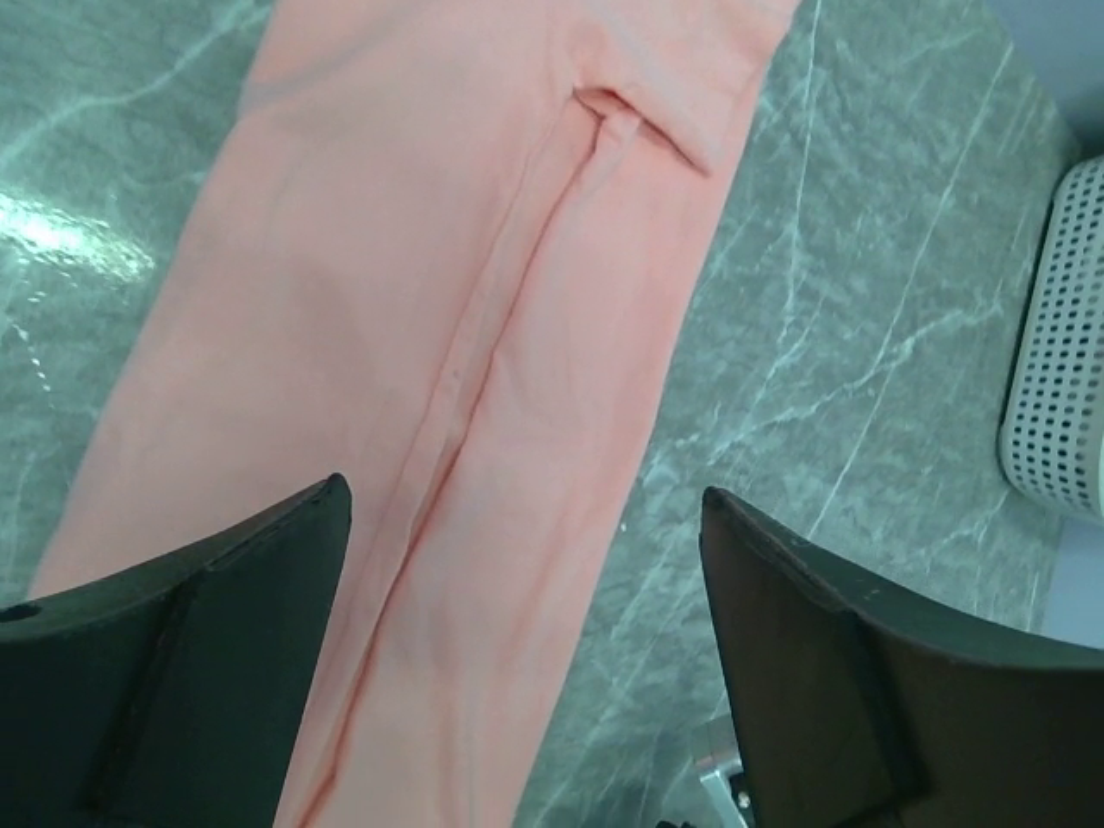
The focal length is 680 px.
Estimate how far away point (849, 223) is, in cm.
43.6
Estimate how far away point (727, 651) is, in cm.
12.6
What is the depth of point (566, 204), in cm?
31.2
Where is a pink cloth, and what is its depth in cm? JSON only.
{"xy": [426, 288], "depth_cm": 28.1}
